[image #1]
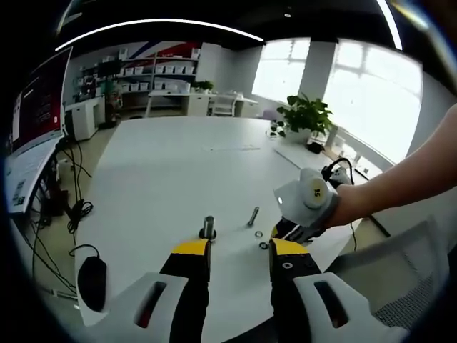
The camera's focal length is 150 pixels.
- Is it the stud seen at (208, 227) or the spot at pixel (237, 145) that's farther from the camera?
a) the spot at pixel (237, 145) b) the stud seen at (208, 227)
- a
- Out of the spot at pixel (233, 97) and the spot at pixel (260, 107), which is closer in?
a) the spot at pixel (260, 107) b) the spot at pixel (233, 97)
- b
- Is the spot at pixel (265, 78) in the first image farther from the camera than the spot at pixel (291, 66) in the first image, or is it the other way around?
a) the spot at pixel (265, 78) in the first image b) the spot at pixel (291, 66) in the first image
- a
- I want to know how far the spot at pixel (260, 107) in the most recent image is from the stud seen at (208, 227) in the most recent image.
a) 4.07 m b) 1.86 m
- a
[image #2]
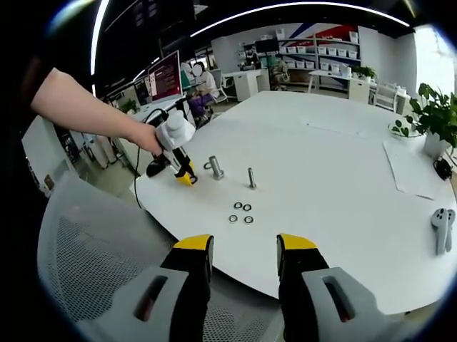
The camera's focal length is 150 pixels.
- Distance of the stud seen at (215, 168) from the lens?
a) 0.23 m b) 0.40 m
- b
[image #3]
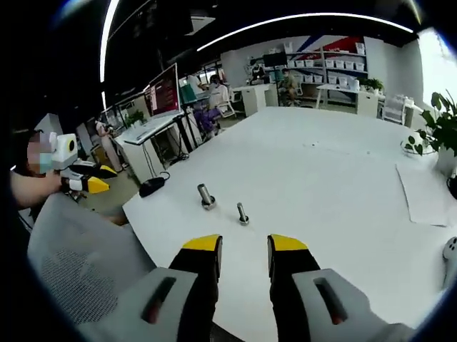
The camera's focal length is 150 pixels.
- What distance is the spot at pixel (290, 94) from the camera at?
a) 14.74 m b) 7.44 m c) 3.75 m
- c
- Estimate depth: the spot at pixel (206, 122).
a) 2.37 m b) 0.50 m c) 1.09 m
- a
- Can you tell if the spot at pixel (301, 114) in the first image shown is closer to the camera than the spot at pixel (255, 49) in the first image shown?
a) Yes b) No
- a
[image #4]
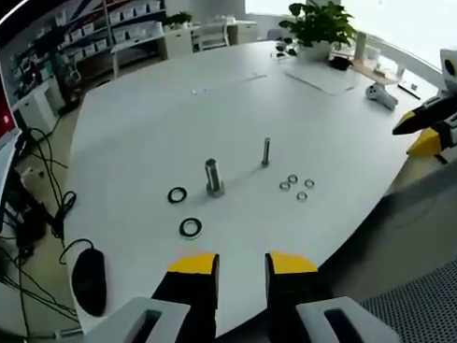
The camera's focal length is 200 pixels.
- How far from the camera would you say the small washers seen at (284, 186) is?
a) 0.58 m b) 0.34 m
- b
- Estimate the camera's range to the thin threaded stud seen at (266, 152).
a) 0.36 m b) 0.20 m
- a
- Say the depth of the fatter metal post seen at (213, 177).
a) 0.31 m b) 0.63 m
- a
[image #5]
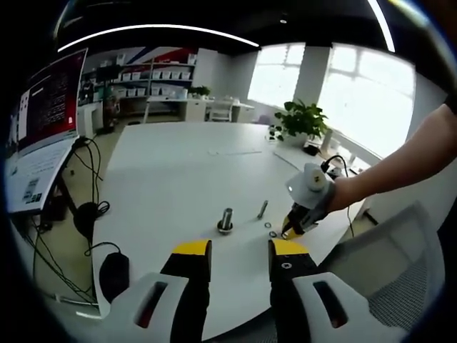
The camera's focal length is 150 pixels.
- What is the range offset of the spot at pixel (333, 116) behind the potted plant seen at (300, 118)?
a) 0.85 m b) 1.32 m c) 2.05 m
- b
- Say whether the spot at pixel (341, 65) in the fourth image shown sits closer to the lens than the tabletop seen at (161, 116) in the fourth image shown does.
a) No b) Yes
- a
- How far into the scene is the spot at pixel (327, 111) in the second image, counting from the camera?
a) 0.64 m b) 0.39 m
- a
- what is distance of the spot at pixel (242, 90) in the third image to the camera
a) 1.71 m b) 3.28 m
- b
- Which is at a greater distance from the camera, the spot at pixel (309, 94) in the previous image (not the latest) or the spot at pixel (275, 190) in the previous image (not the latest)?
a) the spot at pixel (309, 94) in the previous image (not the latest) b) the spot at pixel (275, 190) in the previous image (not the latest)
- a
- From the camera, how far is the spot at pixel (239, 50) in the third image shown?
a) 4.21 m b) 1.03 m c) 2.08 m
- a
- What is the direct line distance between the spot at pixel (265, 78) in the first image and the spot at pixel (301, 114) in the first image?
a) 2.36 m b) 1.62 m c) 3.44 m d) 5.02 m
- c
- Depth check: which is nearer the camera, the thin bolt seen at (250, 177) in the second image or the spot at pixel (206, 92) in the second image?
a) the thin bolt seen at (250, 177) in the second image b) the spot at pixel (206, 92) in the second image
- a
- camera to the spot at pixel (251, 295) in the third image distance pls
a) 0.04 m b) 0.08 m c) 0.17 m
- c
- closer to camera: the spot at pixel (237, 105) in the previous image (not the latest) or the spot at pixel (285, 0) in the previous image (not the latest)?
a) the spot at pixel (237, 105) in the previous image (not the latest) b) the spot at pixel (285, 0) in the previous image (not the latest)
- a
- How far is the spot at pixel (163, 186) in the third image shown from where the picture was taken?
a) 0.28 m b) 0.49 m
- b
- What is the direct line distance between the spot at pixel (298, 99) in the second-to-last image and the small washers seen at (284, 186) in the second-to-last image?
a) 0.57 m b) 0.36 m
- b
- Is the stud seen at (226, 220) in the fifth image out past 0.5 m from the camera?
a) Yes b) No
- b
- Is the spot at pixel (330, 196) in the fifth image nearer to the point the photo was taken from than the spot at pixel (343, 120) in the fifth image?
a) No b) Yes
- b
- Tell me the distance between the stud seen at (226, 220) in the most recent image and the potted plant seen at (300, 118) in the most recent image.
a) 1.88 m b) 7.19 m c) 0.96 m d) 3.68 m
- c
